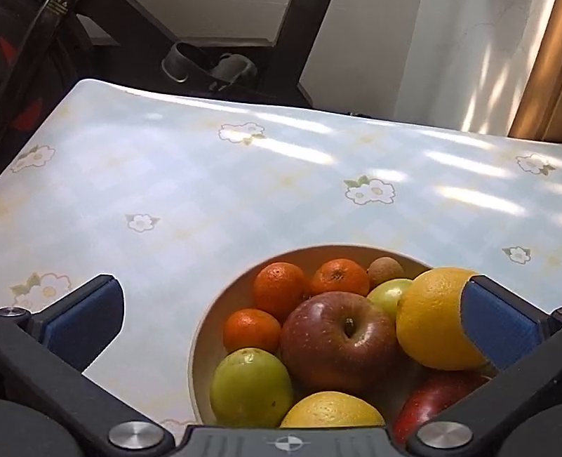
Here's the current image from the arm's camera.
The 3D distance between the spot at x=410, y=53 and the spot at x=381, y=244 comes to 88.9 cm.
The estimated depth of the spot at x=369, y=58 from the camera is 116.8 cm.
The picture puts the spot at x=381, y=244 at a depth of 40.8 cm.
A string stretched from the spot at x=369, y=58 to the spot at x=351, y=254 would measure 91.9 cm.
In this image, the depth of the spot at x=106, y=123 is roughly 48.8 cm.
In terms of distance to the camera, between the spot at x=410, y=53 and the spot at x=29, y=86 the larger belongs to the spot at x=410, y=53.
